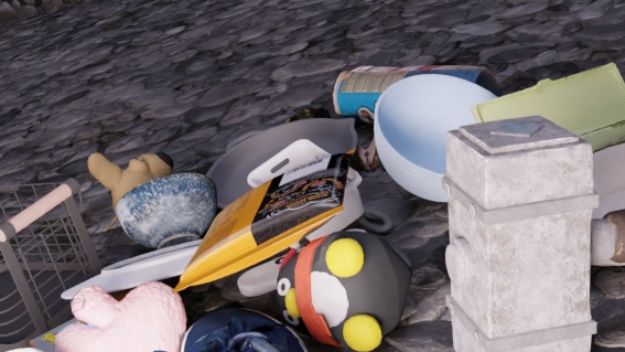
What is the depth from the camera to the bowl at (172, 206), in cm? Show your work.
Edge pixels: (115, 210), (217, 210)
Real size parallel to the image plane ≈ 11.2 cm
Apparent size = 217 - 115 = 102 px
Focal length ≈ 1010 px
Depth = focal length × real size / apparent size = 1010 × 11.2 / 102 = 110.9 cm
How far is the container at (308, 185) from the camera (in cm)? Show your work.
Edge pixels: (246, 179), (360, 179)
Real size parallel to the image plane ≈ 11.9 cm
Apparent size = 360 - 246 = 114 px
Depth = focal length × real size / apparent size = 1010 × 11.9 / 114 = 105.4 cm
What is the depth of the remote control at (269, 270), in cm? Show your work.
Edge pixels: (223, 288), (323, 238)
Real size parallel to the image plane ≈ 10.9 cm
Apparent size = √((323 - 223)² + (288 - 238)²) = 112 px
Depth = focal length × real size / apparent size = 1010 × 10.9 / 112 = 98.3 cm
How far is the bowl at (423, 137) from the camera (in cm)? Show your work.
Edge pixels: (462, 78), (408, 192)
Real size parallel to the image plane ≈ 12.9 cm
Apparent size = √((462 - 408)² + (192 - 78)²) = 126 px
Depth = focal length × real size / apparent size = 1010 × 12.9 / 126 = 103.4 cm
